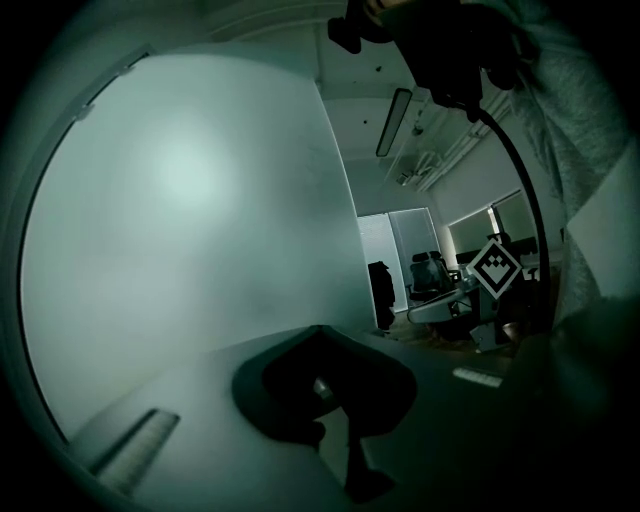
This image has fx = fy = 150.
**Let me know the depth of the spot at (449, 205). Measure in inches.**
112.7 inches

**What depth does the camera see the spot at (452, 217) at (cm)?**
285.3 centimetres

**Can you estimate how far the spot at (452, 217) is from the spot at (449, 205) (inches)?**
11.7 inches

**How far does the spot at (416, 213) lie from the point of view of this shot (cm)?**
325.7 centimetres

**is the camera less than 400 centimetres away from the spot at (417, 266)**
yes

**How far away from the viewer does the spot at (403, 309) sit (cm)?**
292.3 centimetres

